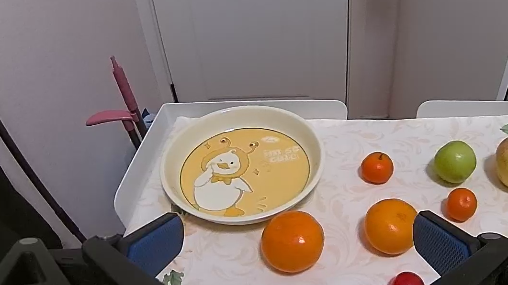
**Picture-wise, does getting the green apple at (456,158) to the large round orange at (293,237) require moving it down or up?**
Down

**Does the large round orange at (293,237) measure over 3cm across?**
Yes

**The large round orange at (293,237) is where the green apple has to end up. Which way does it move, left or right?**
Left

